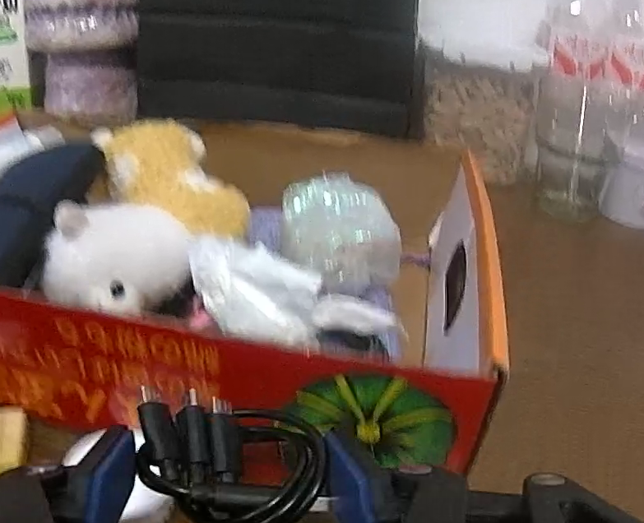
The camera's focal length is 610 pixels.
Depth order question: does the surface at x=293, y=156 come after the surface at x=293, y=284 going away from the camera?
Answer: yes
Is the surface at x=556, y=373 farther from the camera than the surface at x=439, y=161?
Answer: no
Estimate how far from the lens the surface at x=149, y=307 is. [cm] Tell me briefly.
Answer: Roughly 27.8cm.
Tell me if the surface at x=606, y=178 is farther away than the surface at x=284, y=312.
Answer: yes
